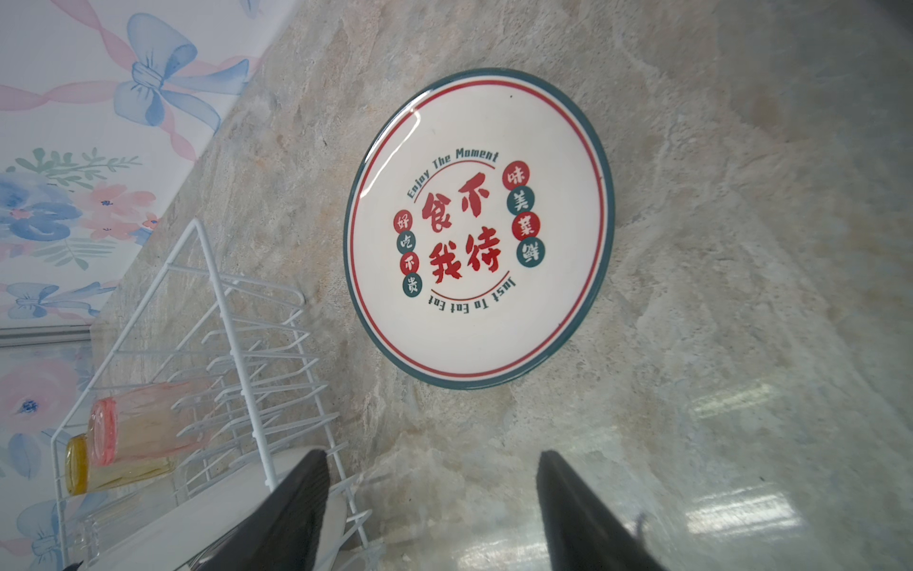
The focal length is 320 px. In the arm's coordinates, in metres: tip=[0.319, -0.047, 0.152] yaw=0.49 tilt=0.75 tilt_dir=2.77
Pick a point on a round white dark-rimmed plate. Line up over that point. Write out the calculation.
Round white dark-rimmed plate: pixel (480, 215)
Where the gripper would land: (537, 379)
Gap right in the image ≈ -0.032 m
Gap up in the image ≈ 0.106 m
Image right, in the arm's axes = (cos(yaw), sin(yaw)) = (cos(0.49), sin(0.49)) = (0.882, 0.471)
Image up, in the arm's axes = (-sin(yaw), cos(yaw)) = (-0.471, 0.882)
Move = gap right × image right + gap up × image up = -0.032 × (0.882, 0.471) + 0.106 × (-0.471, 0.882) = (-0.078, 0.078) m
New position = tip + move = (0.319, -0.047) + (-0.078, 0.078) = (0.241, 0.031) m
Length of the move = √((-0.078)² + 0.078²) = 0.110 m
Lined up before the move (within 0.02 m)? 0.110 ≥ 0.02, so no
